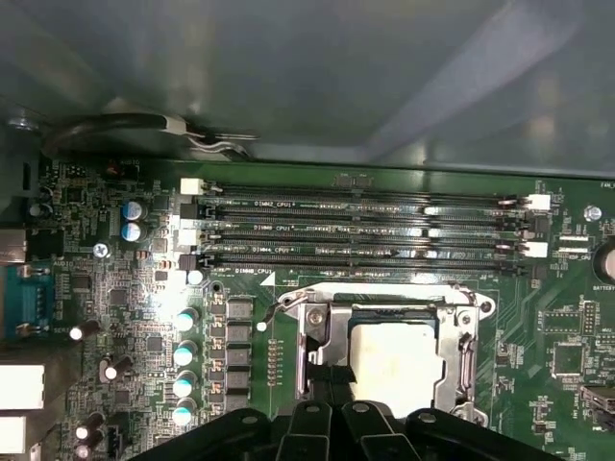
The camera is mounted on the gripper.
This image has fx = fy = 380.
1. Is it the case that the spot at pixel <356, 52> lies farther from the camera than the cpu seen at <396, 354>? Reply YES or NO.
NO
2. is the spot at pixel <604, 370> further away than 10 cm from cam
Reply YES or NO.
YES
